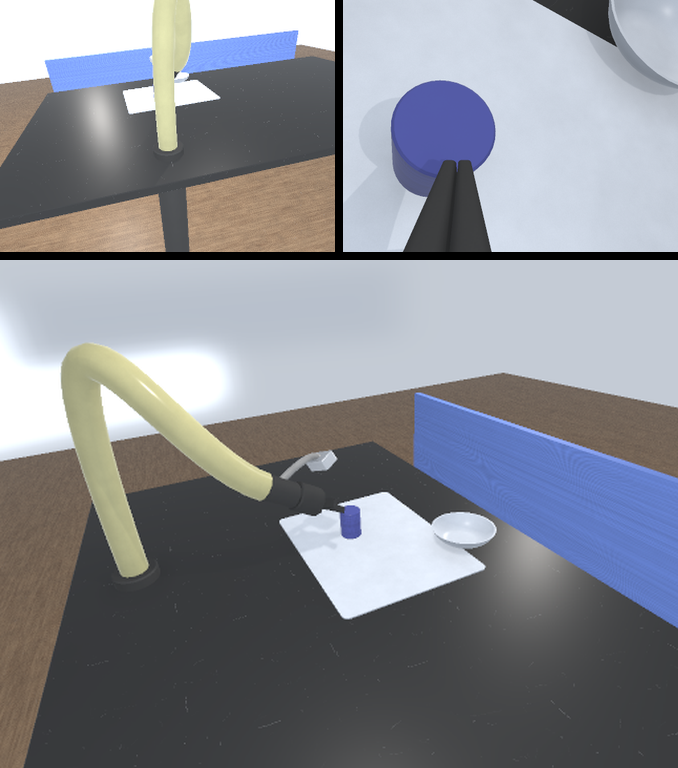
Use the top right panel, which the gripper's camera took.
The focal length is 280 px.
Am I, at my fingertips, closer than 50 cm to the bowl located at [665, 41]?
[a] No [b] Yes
[b]
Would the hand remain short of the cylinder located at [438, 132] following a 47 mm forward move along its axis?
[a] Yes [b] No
[b]
